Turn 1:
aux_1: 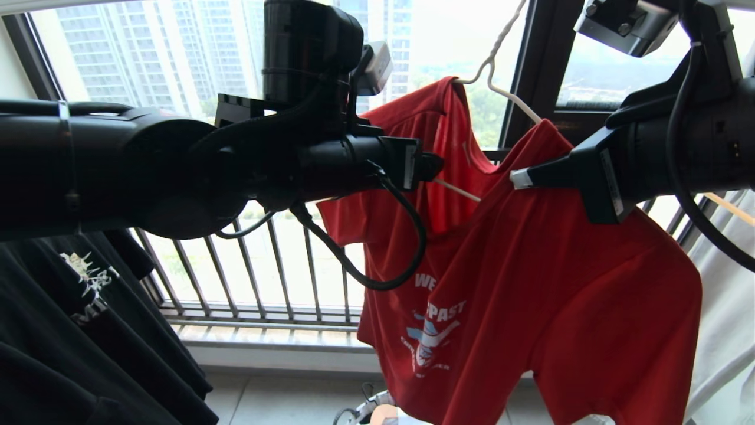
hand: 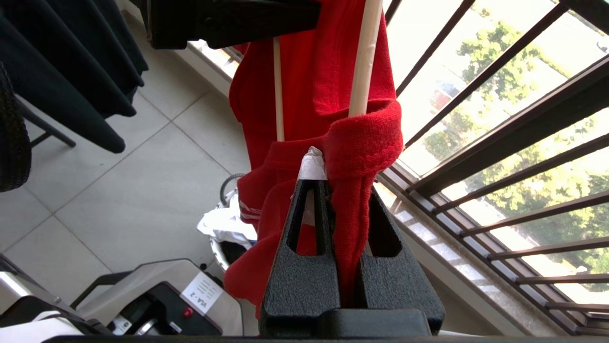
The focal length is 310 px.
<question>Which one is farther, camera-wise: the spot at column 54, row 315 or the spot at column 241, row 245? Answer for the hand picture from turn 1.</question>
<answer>spot at column 241, row 245</answer>
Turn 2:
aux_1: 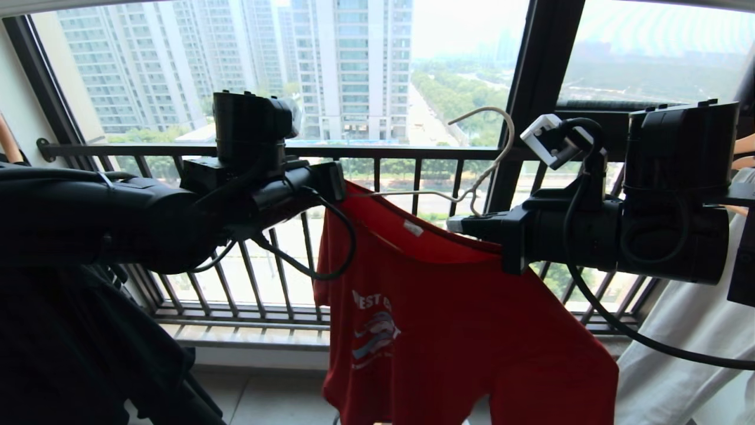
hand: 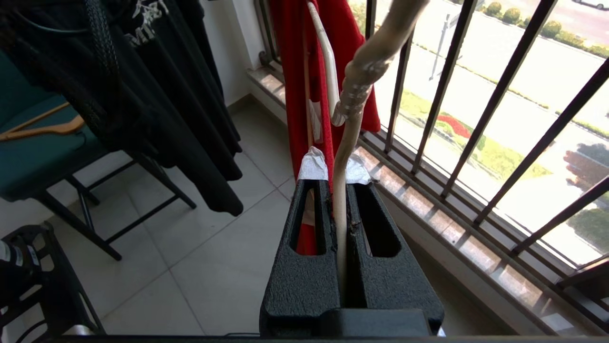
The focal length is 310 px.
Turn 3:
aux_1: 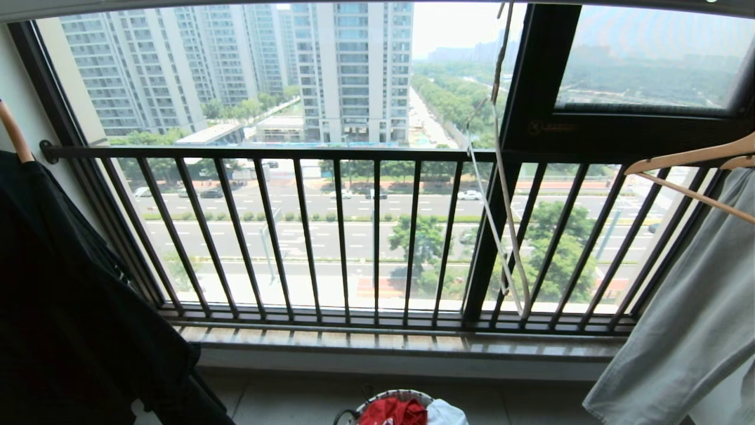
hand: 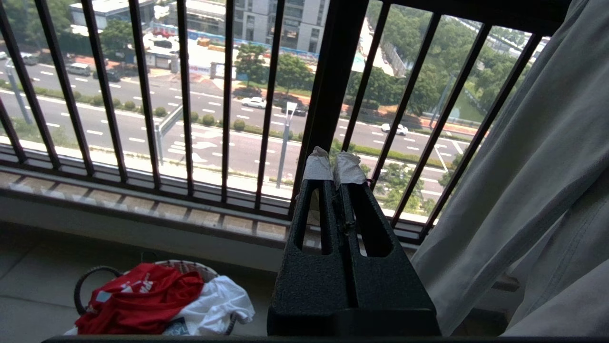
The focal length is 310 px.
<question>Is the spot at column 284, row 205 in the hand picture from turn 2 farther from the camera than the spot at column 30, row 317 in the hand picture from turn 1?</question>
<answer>yes</answer>
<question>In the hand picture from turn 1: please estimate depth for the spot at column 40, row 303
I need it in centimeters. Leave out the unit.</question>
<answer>43.4</answer>
